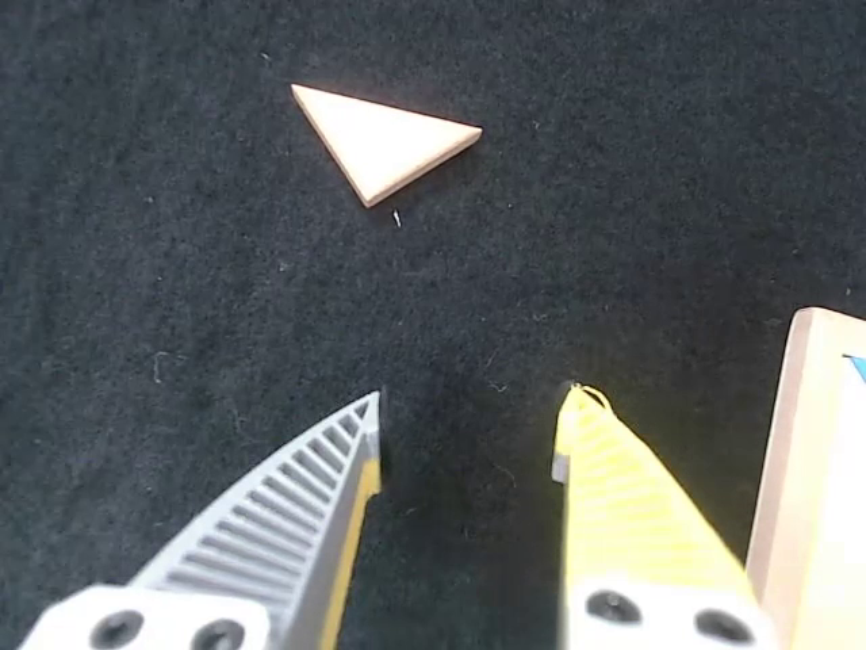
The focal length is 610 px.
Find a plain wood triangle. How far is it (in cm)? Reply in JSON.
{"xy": [386, 136], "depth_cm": 15.5}
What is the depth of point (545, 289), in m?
0.162
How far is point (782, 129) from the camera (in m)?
0.171
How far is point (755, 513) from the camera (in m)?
0.158
